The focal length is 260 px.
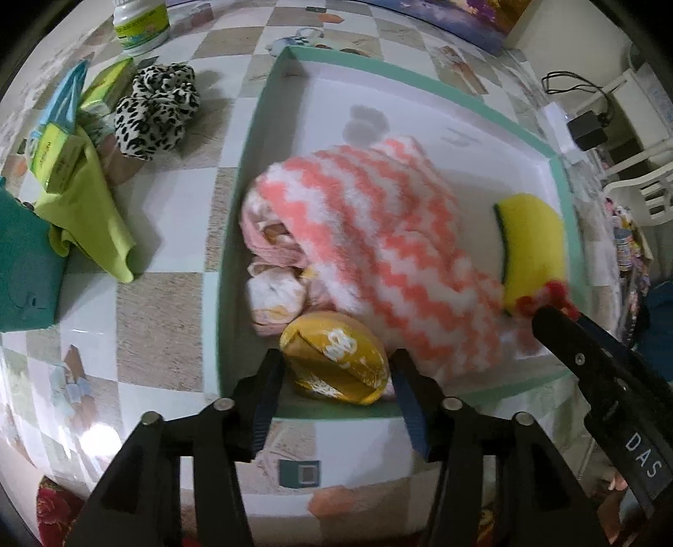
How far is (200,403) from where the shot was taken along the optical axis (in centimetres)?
12.0

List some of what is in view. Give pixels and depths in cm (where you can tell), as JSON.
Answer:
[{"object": "white jar", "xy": [140, 25]}, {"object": "yellow rolled sock", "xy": [334, 358], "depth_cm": 10.3}, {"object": "checkered picture-print cloth", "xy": [168, 235], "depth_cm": 12.7}, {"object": "leopard-print scrunchie", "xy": [155, 112], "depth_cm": 9.7}, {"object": "shallow mint-rimmed white tray", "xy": [229, 252], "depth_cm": 11.0}]

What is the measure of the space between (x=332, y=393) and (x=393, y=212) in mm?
89

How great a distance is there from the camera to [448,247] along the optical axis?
122 millimetres

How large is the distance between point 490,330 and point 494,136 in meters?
0.198

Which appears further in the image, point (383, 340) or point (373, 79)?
point (373, 79)

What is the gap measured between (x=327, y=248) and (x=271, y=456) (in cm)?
11.8

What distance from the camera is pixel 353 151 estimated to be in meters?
0.118

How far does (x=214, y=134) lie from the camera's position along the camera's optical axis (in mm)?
138

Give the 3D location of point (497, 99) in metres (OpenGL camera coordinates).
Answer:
(0.202, 0.236, -0.208)

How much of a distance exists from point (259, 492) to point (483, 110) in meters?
0.339

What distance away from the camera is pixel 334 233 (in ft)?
0.341

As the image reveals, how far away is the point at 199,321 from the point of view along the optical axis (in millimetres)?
127

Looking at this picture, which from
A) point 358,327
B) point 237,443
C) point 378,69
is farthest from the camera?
point 378,69

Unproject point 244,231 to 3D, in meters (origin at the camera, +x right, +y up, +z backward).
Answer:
(-0.042, 0.027, -0.111)

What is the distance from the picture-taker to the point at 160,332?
0.397 ft

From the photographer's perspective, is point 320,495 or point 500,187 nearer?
point 320,495

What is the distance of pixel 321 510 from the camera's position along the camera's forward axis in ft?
0.390
